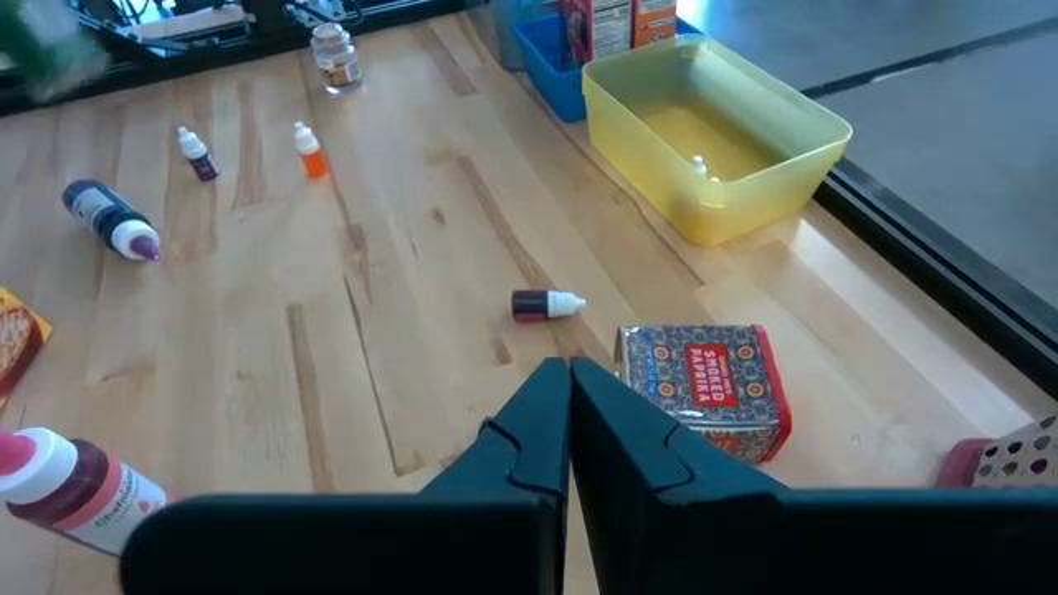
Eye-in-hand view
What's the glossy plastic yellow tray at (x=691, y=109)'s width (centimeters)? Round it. approximately 21 cm
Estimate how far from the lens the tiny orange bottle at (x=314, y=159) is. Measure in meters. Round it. approximately 0.47 m
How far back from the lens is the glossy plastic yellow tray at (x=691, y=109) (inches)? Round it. approximately 20 in
